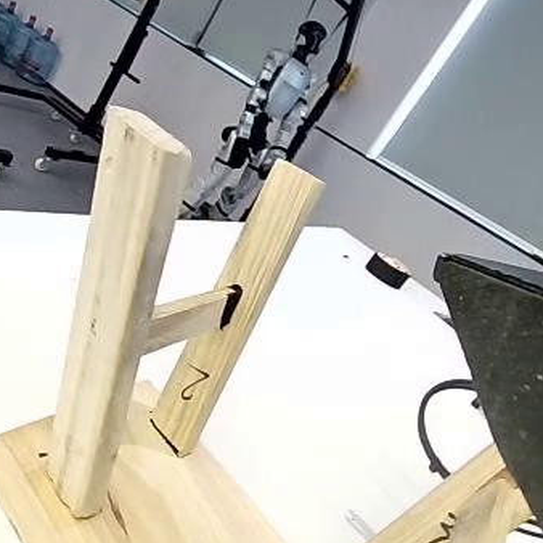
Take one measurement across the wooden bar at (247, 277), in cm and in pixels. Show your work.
Actual span ≈ 21.6 cm
Edges: (167, 441), (301, 171)
Span in the image = √((301 − 167)² + (441 − 171)²) = 301 px
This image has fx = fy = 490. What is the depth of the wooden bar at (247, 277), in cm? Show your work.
Distance from the camera = focal length × actual span / span in the image = 490 × 21.6 / 301 = 35.2 cm
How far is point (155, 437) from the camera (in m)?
0.351
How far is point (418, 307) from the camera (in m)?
1.196
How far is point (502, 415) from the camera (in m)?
0.076
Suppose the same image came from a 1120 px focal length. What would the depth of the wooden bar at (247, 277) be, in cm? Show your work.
Distance from the camera = focal length × actual span / span in the image = 1120 × 21.6 / 301 = 80.4 cm
